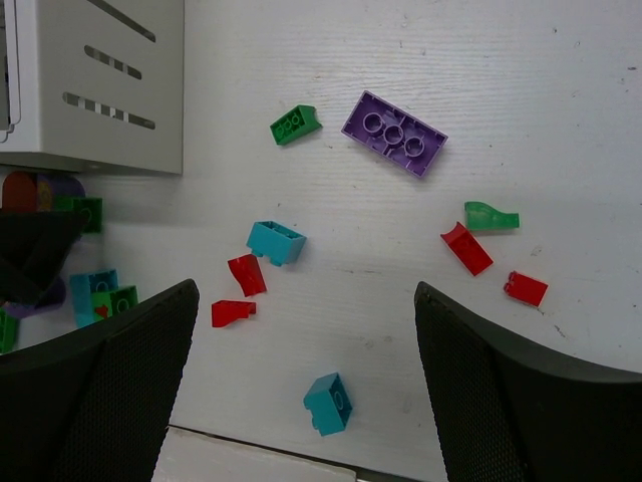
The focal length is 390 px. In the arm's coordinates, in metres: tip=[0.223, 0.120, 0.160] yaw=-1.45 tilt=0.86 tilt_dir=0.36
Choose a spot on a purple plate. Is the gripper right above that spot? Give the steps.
Purple plate: pixel (395, 135)
Spot straight below the gripper: (367, 258)
Gap right in the picture ≈ 0.020 m
Gap up in the picture ≈ 0.085 m
Picture right, in the arm's axes = (cos(yaw), sin(yaw)) = (cos(-1.45), sin(-1.45)) = (0.121, -0.993)
Picture up, in the arm's axes = (-sin(yaw), cos(yaw)) = (0.993, 0.121)
Move = gap right · picture right + gap up · picture up = 0.020 · (0.121, -0.993) + 0.085 · (0.993, 0.121) = (0.087, -0.010) m
New position = tip + move = (0.223, 0.120) + (0.087, -0.010) = (0.310, 0.110) m
Distance to move = √(0.087² + (-0.010)²) = 0.088 m
Lined up (within 0.02 m)? 0.088 ≥ 0.02, so no
